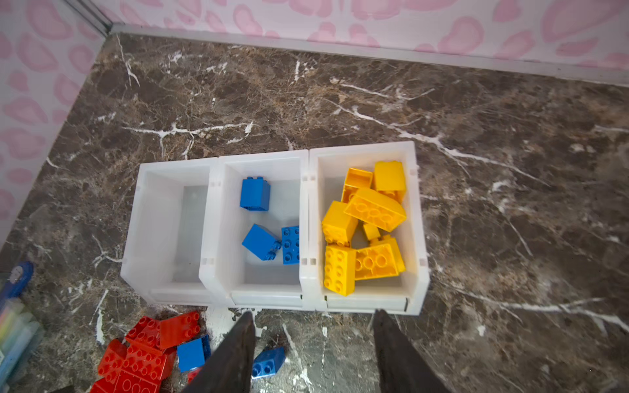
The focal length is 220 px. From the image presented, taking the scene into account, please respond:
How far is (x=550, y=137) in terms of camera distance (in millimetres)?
299

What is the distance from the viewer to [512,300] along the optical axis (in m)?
0.266

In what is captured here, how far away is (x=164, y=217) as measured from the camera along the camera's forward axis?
33.2 centimetres

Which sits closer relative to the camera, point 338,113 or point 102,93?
point 338,113

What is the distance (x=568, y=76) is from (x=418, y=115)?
0.693 ft

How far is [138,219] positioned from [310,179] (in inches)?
9.22

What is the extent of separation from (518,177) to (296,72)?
369 mm

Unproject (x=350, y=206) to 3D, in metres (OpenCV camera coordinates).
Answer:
(0.045, 0.010, 0.258)

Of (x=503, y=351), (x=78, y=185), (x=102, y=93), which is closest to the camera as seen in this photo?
(x=503, y=351)

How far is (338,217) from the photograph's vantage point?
10.53 inches

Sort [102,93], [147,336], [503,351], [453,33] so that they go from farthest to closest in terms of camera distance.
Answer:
1. [102,93]
2. [453,33]
3. [147,336]
4. [503,351]

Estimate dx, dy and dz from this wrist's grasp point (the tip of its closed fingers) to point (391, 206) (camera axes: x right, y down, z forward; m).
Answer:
(0.089, -0.041, 0.152)

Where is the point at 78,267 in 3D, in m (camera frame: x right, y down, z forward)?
(-0.406, 0.115, 0.383)

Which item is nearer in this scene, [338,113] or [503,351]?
[503,351]

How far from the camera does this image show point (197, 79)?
431mm

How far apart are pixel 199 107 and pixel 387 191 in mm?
371

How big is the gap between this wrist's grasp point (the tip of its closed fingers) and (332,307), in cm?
18.7

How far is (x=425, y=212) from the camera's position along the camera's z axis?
1.000 feet

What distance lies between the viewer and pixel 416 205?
0.234 m

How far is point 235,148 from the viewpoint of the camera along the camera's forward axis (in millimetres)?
381

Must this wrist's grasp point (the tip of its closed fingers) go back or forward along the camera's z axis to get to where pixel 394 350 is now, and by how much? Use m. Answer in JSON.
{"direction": "back", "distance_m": 0.023}

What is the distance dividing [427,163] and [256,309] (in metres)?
0.315

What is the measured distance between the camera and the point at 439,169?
315mm

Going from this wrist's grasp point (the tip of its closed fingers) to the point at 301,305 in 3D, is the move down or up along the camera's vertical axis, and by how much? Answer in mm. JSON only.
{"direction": "down", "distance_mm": 76}

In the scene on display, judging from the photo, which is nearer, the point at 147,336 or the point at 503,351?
the point at 503,351

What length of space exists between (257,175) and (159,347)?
25.3 cm

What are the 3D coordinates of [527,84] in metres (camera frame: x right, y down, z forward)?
(0.314, -0.152, 0.320)
